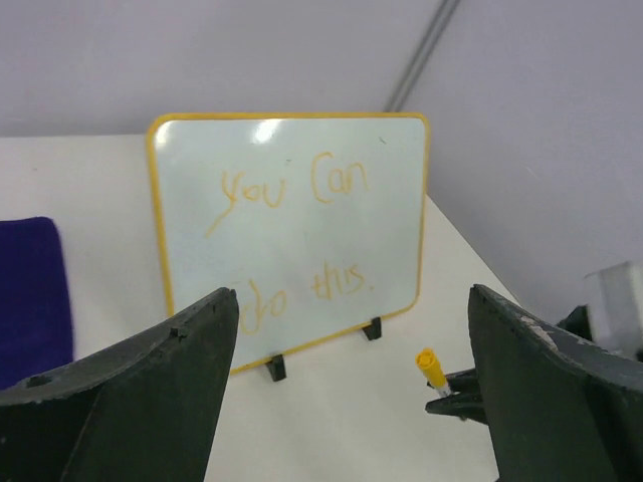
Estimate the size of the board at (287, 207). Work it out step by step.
Actual span ~ 27.4 cm
Edges: (287, 113), (287, 352)
Span in the image = 352 - 113 = 239 px
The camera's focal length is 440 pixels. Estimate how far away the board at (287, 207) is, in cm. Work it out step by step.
Depth = focal length * actual span / span in the image = 440 * 27.4 / 239 = 50.4 cm
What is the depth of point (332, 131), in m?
0.482
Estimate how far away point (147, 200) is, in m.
0.616
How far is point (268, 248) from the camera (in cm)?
46.9
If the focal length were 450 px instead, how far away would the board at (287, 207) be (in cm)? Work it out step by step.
Depth = focal length * actual span / span in the image = 450 * 27.4 / 239 = 51.6 cm
